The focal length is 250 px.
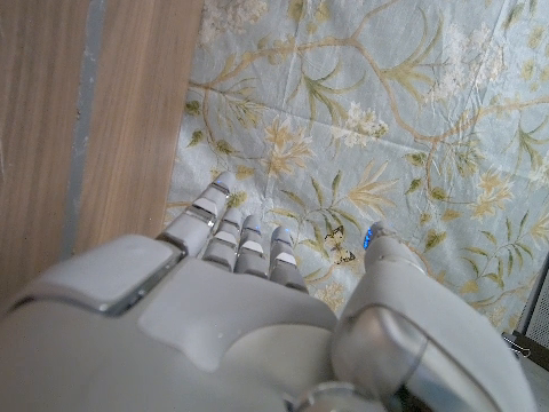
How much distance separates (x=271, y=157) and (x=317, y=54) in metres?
0.180

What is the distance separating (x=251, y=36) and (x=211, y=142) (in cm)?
18.1

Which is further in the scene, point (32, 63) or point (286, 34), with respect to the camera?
point (286, 34)

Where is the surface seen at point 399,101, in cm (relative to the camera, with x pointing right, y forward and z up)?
(22.7, 46.3, 17.4)

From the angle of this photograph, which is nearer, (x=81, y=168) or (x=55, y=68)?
(x=55, y=68)

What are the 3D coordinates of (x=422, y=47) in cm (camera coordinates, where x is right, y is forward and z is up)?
(25.4, 44.2, 25.0)

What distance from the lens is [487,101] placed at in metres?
0.468

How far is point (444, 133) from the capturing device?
0.479m

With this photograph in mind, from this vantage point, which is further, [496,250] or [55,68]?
[496,250]

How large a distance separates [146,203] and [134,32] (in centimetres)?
20.2

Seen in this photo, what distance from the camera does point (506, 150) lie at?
1.630 ft

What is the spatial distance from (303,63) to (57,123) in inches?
14.78

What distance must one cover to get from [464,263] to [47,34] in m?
0.728

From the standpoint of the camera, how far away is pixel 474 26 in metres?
0.437

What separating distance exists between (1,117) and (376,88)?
1.579ft

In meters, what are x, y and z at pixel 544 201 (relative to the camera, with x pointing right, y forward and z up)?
(0.590, 0.548, 0.007)

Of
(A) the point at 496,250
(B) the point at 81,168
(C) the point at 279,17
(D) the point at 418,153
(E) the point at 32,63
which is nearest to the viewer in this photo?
(E) the point at 32,63

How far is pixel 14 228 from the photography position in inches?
6.80

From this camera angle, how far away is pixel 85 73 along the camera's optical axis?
0.686 feet

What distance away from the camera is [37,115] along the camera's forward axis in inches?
6.84

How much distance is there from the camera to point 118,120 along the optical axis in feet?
0.879

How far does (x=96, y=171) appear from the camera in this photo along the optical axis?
9.78 inches

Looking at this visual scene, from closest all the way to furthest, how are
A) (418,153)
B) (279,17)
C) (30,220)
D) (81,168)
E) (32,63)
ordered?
(32,63) → (30,220) → (81,168) → (279,17) → (418,153)
